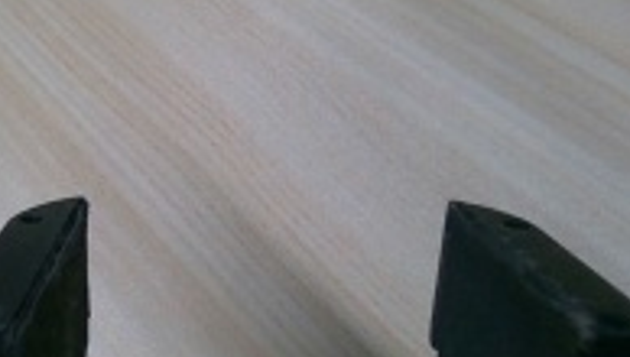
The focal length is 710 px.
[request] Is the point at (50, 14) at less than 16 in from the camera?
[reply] Yes
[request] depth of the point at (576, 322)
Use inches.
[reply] 2.9 in
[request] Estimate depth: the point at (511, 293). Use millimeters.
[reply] 85 mm
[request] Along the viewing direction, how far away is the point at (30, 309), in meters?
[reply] 0.068 m
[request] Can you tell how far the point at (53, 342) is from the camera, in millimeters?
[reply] 77 mm
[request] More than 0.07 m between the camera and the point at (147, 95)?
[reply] Yes
